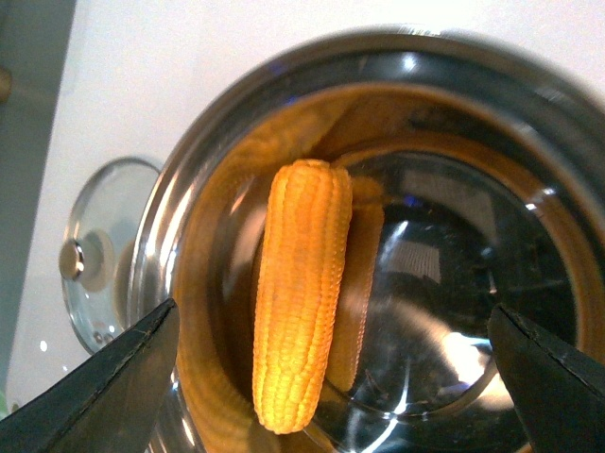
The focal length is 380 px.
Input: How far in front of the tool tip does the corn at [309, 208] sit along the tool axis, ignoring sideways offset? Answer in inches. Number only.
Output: 4.3
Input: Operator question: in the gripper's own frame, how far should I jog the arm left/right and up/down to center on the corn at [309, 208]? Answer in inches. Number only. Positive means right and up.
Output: [-0.2, -0.9]
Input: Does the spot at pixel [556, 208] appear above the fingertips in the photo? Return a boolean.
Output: True
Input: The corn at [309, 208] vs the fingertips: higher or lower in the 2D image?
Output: Higher
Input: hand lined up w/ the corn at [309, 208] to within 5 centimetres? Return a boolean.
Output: True
